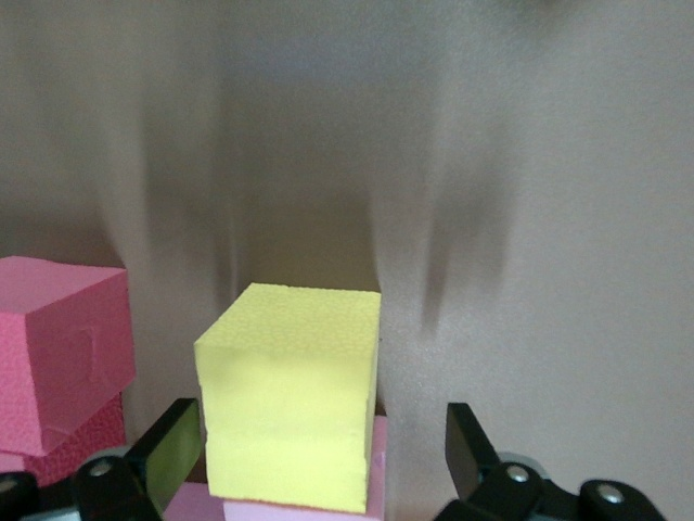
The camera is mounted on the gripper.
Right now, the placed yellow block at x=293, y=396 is 1.3 inches from the gripper tips.
